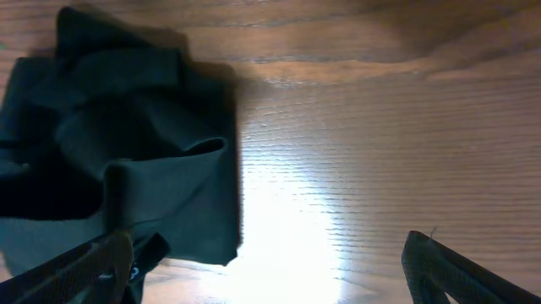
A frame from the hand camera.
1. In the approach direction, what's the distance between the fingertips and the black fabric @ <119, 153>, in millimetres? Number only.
83
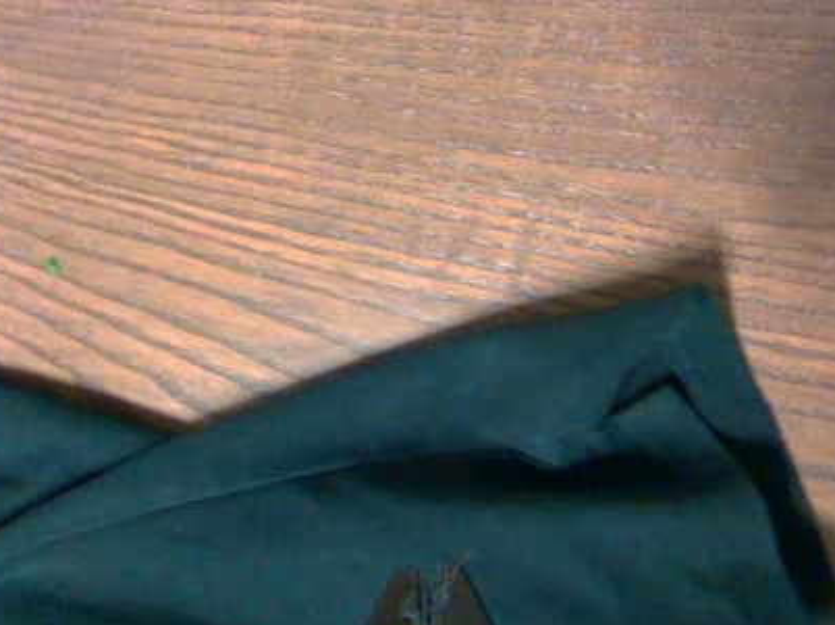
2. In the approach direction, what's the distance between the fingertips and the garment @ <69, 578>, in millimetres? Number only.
149
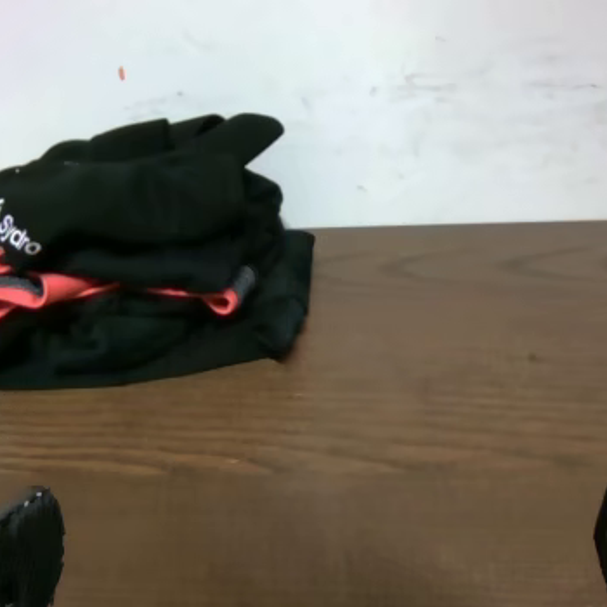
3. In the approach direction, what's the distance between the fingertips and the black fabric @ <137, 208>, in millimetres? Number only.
273
